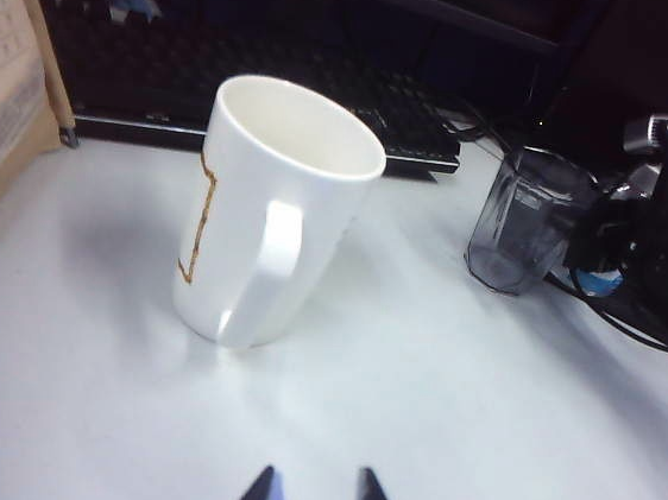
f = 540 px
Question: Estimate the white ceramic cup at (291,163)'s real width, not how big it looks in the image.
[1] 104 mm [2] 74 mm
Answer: 2

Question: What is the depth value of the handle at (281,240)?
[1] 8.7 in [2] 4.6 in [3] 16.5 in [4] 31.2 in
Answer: 1

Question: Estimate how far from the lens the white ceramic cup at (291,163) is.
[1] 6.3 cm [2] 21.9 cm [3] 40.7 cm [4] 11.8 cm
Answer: 2

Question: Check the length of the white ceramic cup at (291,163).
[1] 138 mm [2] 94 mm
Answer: 1

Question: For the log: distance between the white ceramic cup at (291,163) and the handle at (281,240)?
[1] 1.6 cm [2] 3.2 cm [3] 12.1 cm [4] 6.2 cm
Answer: 2

